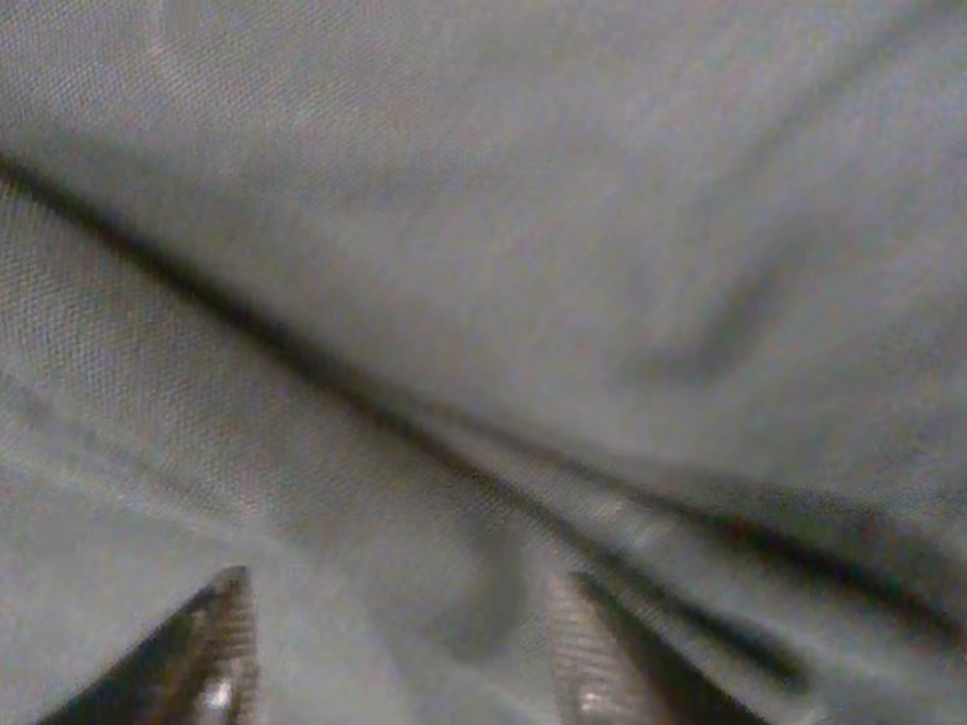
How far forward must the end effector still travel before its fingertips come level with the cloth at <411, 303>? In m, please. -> 0.042
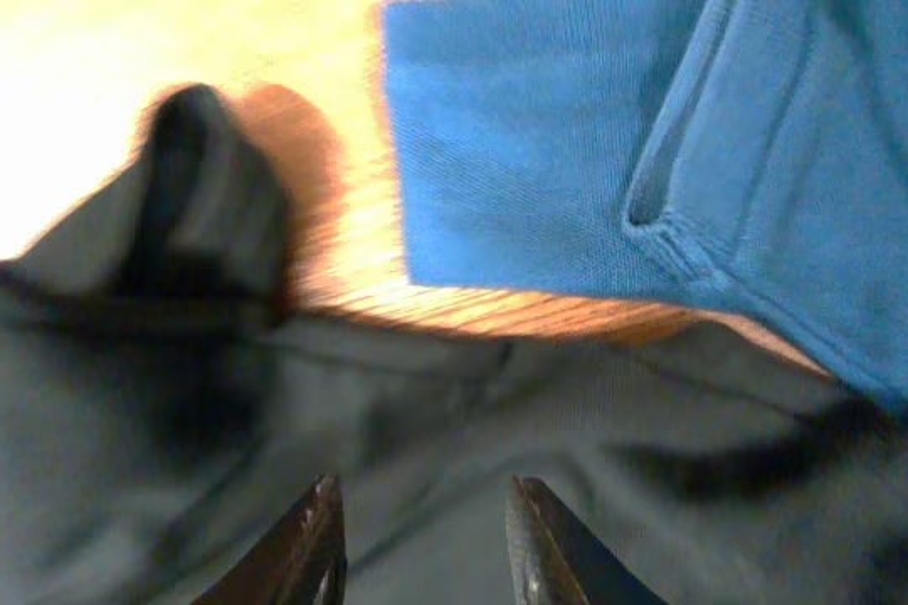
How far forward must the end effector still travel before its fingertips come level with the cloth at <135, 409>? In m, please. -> 0.047
